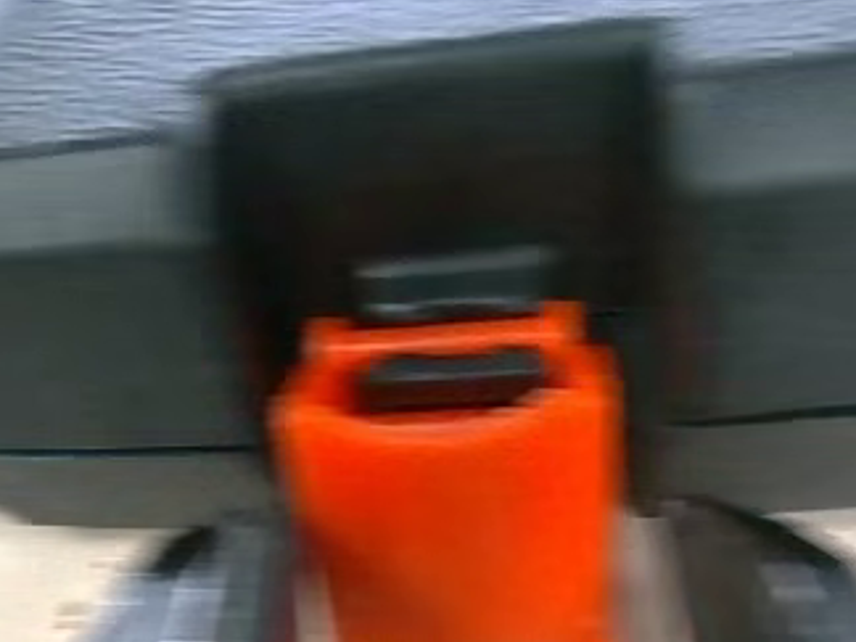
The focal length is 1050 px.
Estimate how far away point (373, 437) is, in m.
0.080
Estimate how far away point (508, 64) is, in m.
0.079
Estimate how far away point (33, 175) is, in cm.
8.7
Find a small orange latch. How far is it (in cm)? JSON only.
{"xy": [450, 455], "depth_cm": 7.9}
